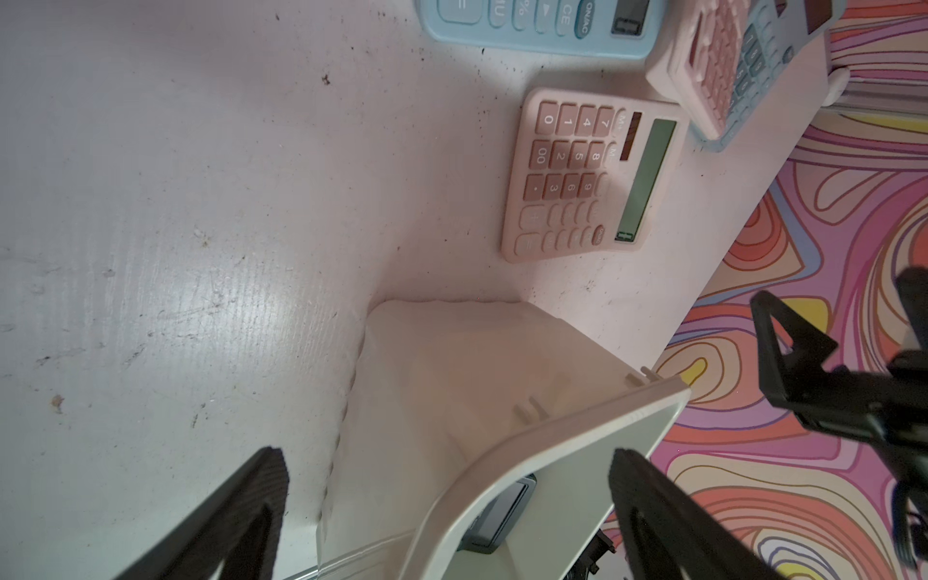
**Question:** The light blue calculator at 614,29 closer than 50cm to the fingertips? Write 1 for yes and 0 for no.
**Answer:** 1

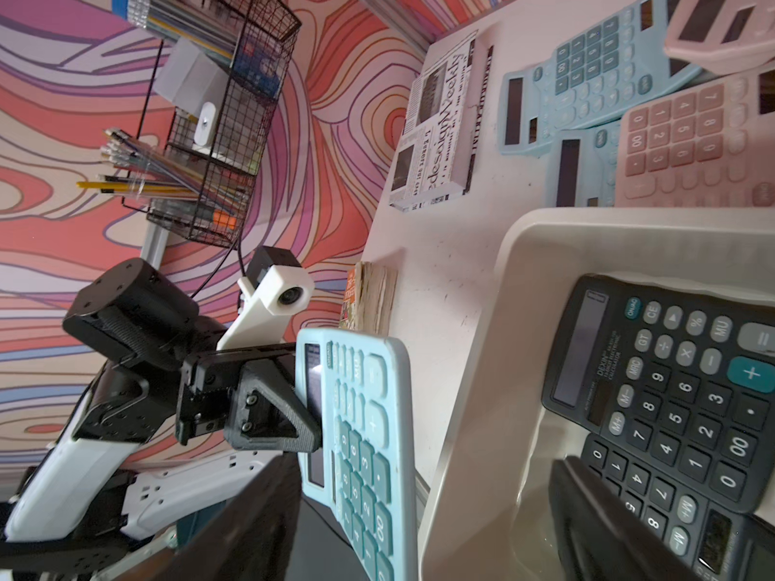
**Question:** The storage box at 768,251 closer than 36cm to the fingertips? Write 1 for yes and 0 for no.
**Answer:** 1

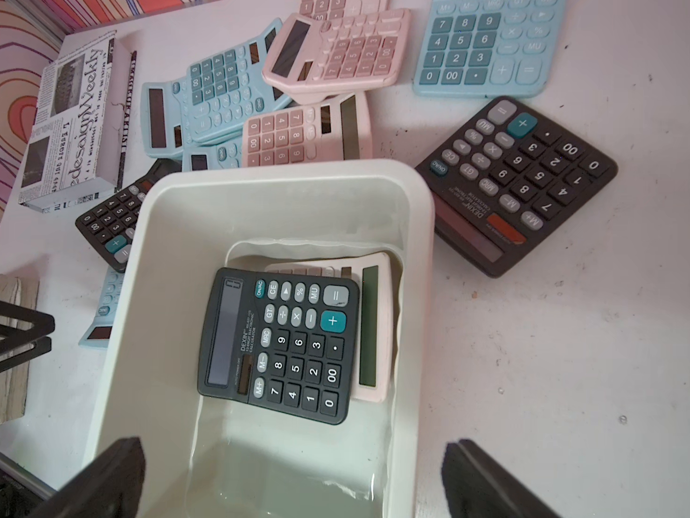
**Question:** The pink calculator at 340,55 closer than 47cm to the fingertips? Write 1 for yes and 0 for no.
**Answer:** 1

